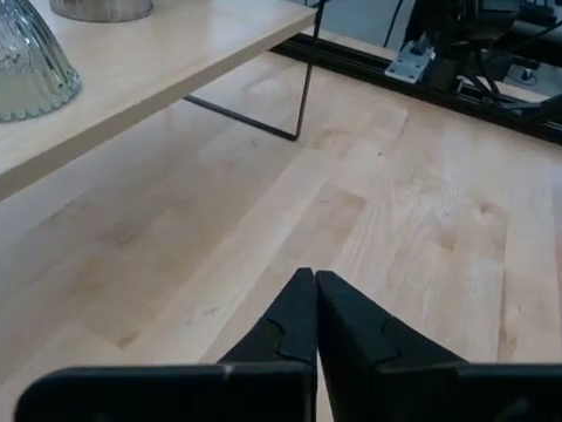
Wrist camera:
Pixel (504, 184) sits 45.1 cm from the camera.
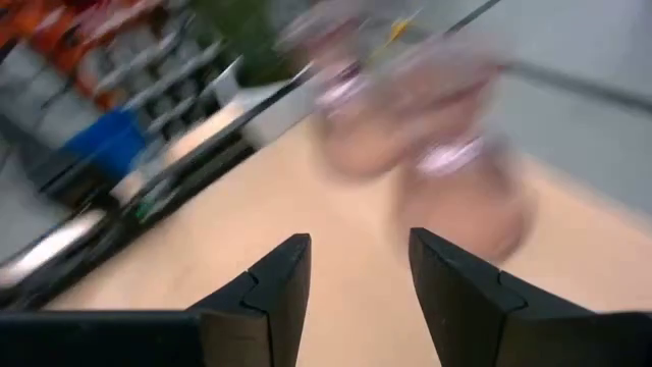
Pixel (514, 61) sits 158.8 cm from the camera.
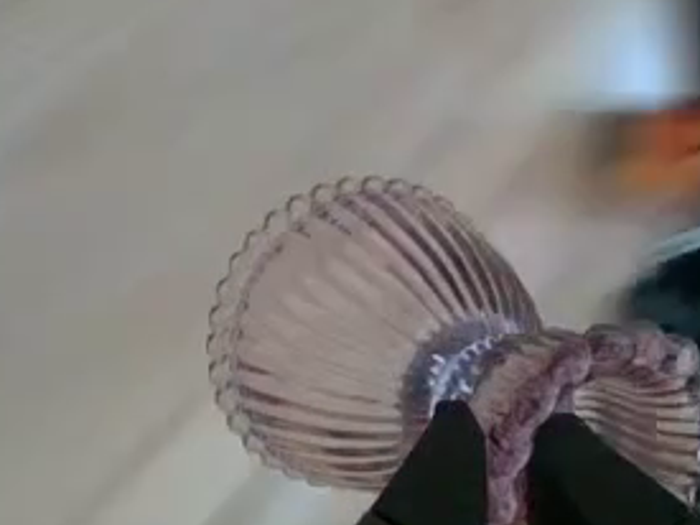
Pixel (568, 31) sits 50.4 cm from the camera.
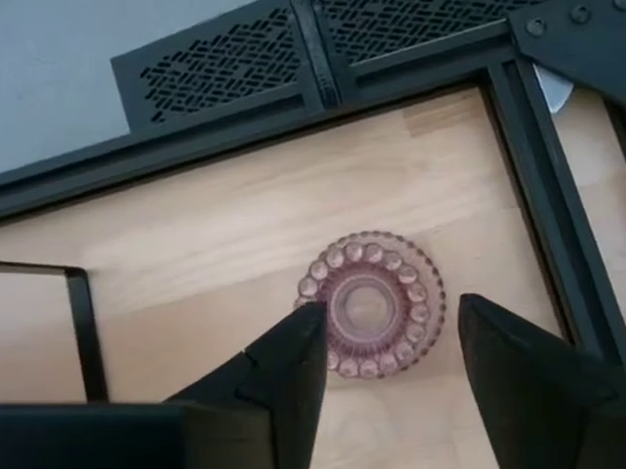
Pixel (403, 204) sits 21.5 cm from the camera.
